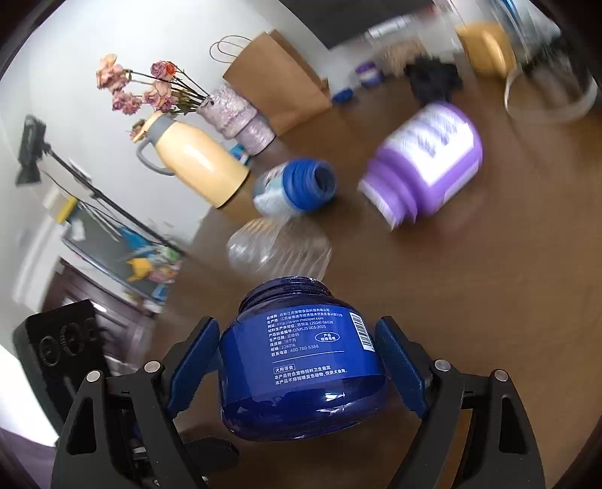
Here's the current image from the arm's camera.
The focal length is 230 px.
What is the distance between the camera and the spot at pixel x=492, y=261? Report lengths in inches. A rough figure will do. Format: JSON
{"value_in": 4}
does the spot at pixel x=112, y=223 exceed 200 in in distance from the camera
Format: JSON
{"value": false}
What's the camera's distance to the spot at pixel x=415, y=372? Report lengths in inches. A rough figure will do. Format: JSON
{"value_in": 3}
the spot at pixel x=365, y=203 vs the spot at pixel x=150, y=150, which is further away
Format: JSON
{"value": "spot at pixel x=150, y=150"}
Quick check: how far is the spot at pixel x=415, y=372 from the spot at pixel x=150, y=150? Report lengths in inches. A rough figure will do. Format: JSON
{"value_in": 49}
From the camera, how far is the spot at pixel x=431, y=351? Report lengths in inches. A rough figure will do. Format: JSON
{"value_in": 4}
Estimate how far the spot at pixel x=492, y=261 lies from the spot at pixel x=137, y=91 in the physical scene. Report lengths in inches. A rough figure will do. Format: JSON
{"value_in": 35}
Guess how far the spot at pixel x=137, y=91 is from the lens. Report lengths in inches. A rough figure will do. Format: JSON
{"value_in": 18}
